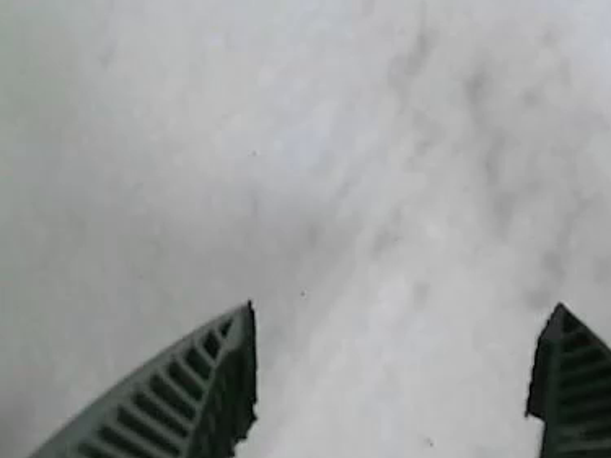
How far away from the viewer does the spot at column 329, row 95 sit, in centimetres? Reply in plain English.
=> Along the camera's viewing axis, the spot at column 329, row 95 is 21.6 cm out.
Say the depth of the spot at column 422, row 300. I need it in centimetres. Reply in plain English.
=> From where the picture was taken, the spot at column 422, row 300 is about 19.6 cm away.
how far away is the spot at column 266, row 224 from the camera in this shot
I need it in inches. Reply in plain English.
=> The distance from the camera to the spot at column 266, row 224 is 8.0 in.
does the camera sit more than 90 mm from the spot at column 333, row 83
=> Yes.
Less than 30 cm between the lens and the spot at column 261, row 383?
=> Yes.
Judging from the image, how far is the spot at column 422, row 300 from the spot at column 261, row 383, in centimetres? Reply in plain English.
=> Measured point to point, the spot at column 422, row 300 and the spot at column 261, row 383 are 4.7 cm apart.
